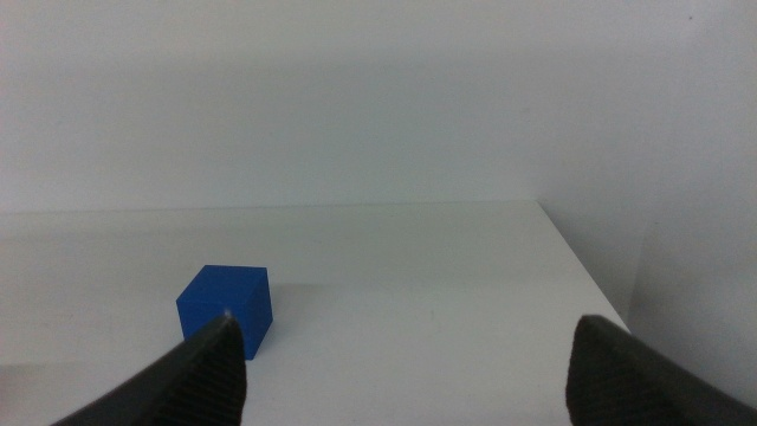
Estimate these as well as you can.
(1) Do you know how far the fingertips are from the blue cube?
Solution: 0.301 m
